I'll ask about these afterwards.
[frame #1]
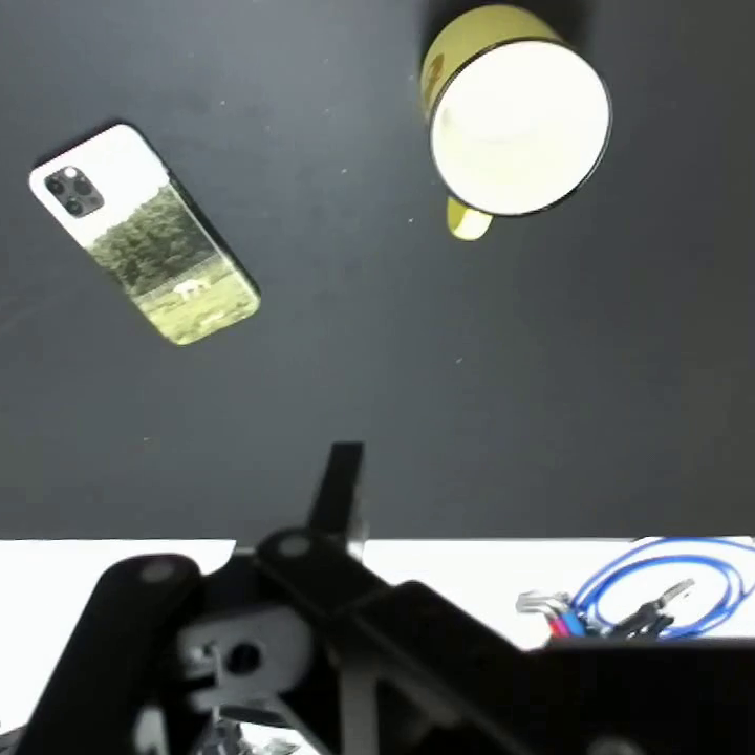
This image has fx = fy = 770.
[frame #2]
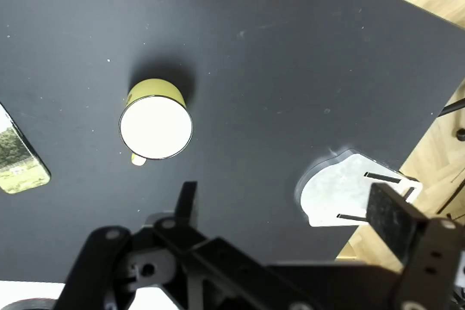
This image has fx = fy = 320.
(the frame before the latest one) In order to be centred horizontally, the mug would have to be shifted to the left.
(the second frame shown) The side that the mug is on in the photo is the left.
